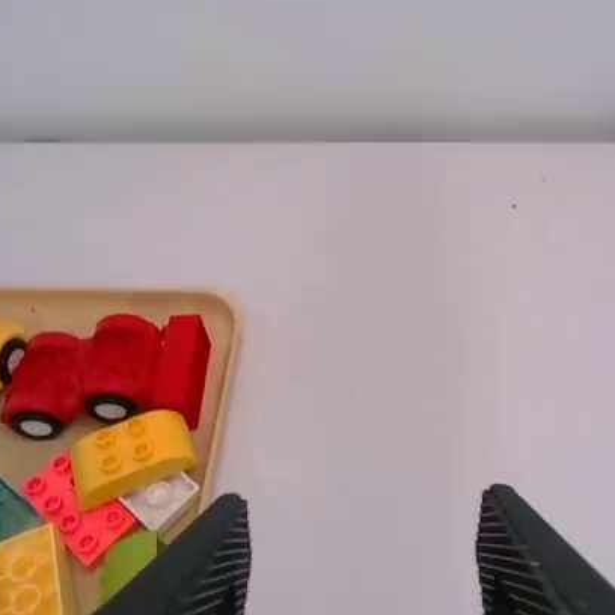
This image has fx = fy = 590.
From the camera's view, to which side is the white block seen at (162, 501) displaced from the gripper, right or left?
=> left
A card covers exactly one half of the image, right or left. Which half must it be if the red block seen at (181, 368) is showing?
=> right
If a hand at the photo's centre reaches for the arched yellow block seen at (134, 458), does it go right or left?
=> left
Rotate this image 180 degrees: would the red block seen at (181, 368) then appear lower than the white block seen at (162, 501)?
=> yes
